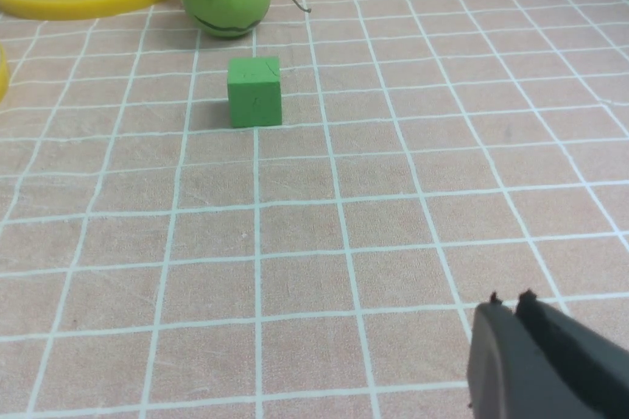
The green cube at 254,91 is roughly 1.4in across.
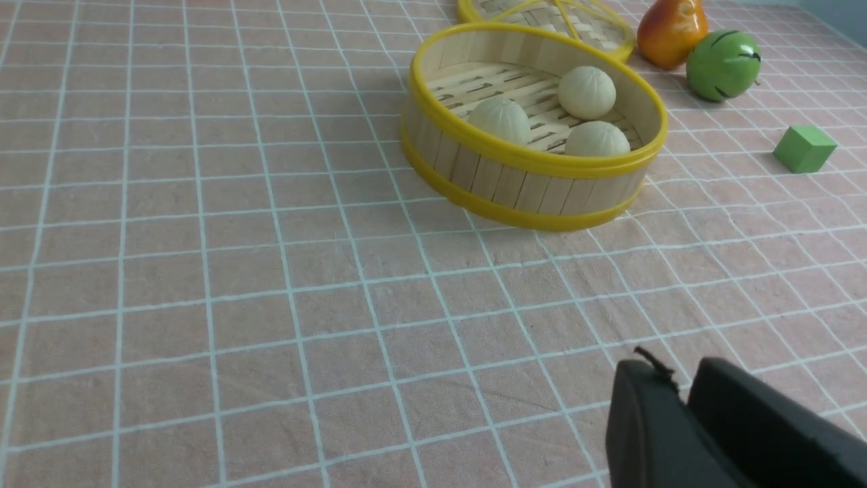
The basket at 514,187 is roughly 7.9in across.
